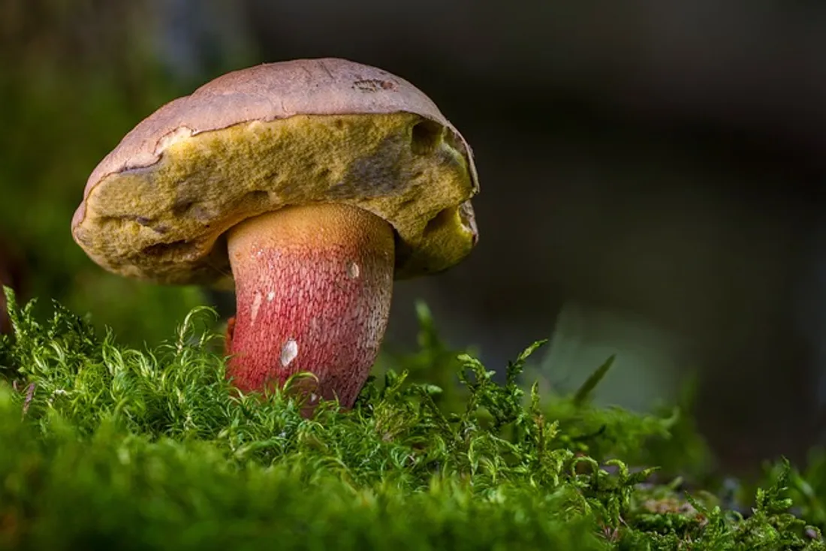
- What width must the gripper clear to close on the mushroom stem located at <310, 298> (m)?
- 0.038 m wide.
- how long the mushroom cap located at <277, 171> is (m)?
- 0.087 m end to end.
